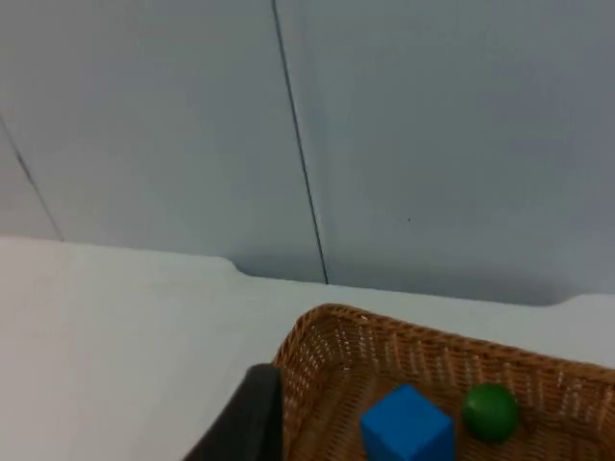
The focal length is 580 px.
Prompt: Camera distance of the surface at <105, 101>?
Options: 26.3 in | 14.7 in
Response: 26.3 in

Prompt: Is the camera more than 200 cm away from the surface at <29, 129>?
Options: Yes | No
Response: No

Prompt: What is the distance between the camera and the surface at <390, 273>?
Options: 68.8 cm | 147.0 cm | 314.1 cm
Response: 68.8 cm

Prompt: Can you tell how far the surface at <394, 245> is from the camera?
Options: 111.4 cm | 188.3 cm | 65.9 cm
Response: 65.9 cm

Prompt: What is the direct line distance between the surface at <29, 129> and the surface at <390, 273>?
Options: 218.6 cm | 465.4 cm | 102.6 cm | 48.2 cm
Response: 48.2 cm

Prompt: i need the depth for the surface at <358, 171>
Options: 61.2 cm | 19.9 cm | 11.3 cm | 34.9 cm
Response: 61.2 cm

